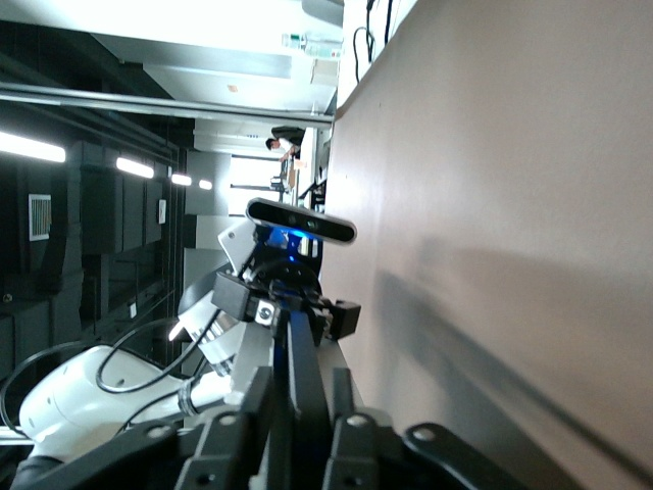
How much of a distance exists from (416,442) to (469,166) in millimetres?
283

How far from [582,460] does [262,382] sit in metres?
0.174

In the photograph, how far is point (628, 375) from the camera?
6.98 inches

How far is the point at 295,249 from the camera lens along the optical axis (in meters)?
0.359

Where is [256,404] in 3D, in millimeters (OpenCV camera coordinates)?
(-24, 52, 130)

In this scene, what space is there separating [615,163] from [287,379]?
0.188m

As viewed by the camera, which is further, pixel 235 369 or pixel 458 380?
pixel 458 380

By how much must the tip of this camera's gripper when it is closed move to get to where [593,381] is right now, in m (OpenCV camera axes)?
(0.143, 0.008, 0.032)

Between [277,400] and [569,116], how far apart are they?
8.64 inches

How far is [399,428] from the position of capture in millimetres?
480

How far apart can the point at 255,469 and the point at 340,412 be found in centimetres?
3.2

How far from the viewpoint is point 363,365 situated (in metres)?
0.682

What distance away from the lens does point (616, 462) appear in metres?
0.180

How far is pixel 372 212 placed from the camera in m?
0.690

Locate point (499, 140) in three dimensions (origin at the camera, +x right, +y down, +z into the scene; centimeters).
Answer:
(12.8, -8.0, 29.6)

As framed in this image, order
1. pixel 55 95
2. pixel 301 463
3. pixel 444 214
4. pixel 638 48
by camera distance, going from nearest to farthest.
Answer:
pixel 301 463
pixel 638 48
pixel 444 214
pixel 55 95

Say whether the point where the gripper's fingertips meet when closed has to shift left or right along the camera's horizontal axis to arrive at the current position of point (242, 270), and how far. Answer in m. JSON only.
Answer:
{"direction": "left", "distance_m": 0.064}

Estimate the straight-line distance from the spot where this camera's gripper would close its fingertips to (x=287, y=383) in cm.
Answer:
1.2

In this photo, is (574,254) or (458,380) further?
(458,380)

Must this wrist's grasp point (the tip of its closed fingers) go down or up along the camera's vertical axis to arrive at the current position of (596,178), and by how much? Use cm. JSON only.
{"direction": "up", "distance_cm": 9.5}

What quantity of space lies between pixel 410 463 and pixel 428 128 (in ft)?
1.321

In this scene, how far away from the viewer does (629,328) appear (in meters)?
0.178

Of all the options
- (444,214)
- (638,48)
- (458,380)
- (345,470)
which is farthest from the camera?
(444,214)

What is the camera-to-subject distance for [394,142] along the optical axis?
1.915ft

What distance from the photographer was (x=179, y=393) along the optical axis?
530 millimetres

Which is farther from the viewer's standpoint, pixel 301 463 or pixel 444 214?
pixel 444 214

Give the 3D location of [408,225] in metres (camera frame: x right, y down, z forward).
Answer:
(0.099, -0.027, 0.494)
